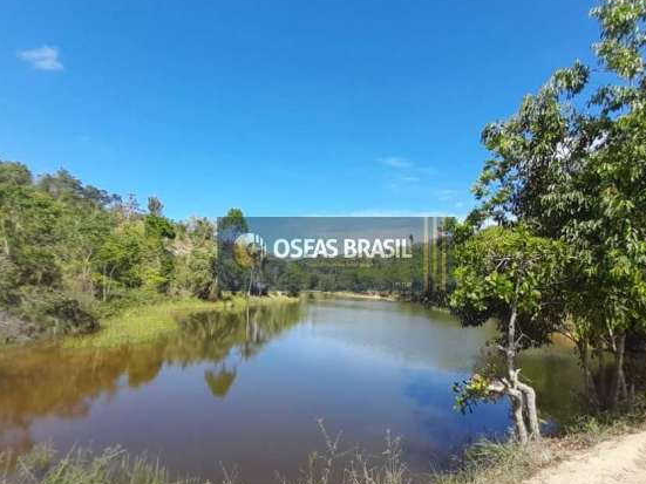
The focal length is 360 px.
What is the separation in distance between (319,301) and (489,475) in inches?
1638

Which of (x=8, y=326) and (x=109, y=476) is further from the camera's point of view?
(x=8, y=326)

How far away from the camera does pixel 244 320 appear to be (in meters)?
25.6

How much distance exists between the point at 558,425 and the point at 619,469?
3245 millimetres

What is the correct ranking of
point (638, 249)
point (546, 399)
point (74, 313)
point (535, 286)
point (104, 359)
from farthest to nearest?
1. point (74, 313)
2. point (104, 359)
3. point (546, 399)
4. point (535, 286)
5. point (638, 249)

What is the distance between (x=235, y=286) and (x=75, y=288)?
23.8 metres

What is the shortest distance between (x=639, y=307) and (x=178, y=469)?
6.85 m

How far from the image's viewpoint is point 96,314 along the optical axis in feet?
52.3

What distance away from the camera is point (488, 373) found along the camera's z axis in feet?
17.3

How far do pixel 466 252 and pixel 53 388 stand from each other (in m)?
10.6

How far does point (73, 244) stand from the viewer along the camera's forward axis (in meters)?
18.3

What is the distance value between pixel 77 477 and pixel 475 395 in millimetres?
4875

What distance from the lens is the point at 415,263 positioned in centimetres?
5144

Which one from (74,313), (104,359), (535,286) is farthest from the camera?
(74,313)

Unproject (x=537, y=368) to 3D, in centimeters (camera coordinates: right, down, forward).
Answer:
(697, 412, 1128)

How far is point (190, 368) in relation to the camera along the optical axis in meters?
12.3

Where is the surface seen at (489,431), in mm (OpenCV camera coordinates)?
(3396, 3876, 7064)

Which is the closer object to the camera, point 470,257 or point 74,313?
point 470,257

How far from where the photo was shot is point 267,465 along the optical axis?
19.2ft

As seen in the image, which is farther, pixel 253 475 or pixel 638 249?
pixel 253 475

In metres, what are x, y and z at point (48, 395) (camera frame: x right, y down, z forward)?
(-6.71, 3.78, 8.93)

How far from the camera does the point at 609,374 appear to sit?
7012 mm

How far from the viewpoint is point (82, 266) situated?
1829 cm
